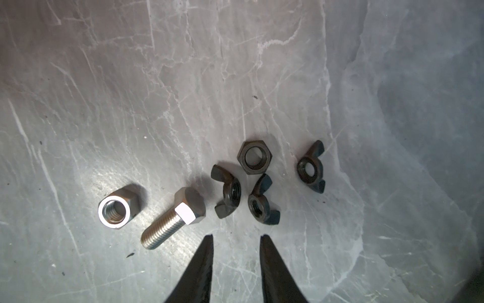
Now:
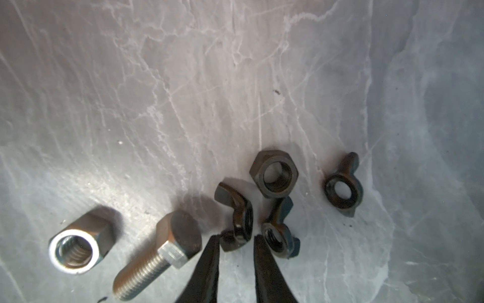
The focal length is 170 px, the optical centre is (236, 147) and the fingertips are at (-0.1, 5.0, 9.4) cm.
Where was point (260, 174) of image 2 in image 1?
[242, 156]
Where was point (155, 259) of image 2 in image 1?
[174, 218]
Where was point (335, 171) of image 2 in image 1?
[304, 155]
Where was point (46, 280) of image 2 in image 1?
[93, 237]
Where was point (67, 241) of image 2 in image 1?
[110, 204]
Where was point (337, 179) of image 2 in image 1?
[305, 161]
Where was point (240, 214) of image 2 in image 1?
[228, 185]
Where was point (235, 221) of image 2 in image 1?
[224, 191]
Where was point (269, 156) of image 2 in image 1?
[248, 143]
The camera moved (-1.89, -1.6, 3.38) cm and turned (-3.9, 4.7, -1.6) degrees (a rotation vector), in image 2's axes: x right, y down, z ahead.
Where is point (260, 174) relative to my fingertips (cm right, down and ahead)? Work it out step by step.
Same point in image 1: (242, 156)
Lens distortion: small
Without the rotation = (242, 156) rotated by (3.9, -4.7, 1.6) degrees = (228, 144)
Disparity in x = 228 - 260 = -32 px
Pixels from centre = 228 - 236 = -8 px
Depth = (focal length * move right - pixels from centre * move ahead) / disparity = (170 * (-1.89) - (-8) * 3.38) / (-32) = (-321.3 - (-27.04)) / (-32) = -294.26 / (-32) = 9.2 cm
Right of the camera = (x - centre x) * depth / focal length = (260 - 236) * 9.2 / 170 = 1.3 cm
Down from the camera = (y - centre y) * depth / focal length = (174 - 147) * 9.2 / 170 = 1.5 cm
Offset = (right, down, depth) - fingertips = (1.3, 1.5, 9.2) - (-0.1, 5.0, 9.4) = (1.4, -3.5, -0.2) cm
Would closing now pinch that exact spot? no
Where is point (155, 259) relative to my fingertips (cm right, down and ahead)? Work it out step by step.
Same point in image 1: (174, 218)
Lens distortion: small
Without the rotation = (174, 218) rotated by (3.9, -4.7, 1.6) degrees = (158, 205)
Disparity in y = 205 - 259 = -54 px
Pixels from centre = 205 - 147 = 58 px
Depth = (focal length * move down - pixels from centre * move ahead) / disparity = (170 * (-1.6) - 58 * 3.38) / (-54) = (-272 - 196.04) / (-54) = -468.04 / (-54) = 8.7 cm
Right of the camera: about -4.1 cm
Down from the camera: about 5.4 cm
Offset = (right, down, depth) - fingertips = (-4.1, 5.4, 8.7) - (-0.1, 5.0, 9.4) = (-4.0, 0.4, -0.7) cm
Would closing now pinch that exact spot? maybe
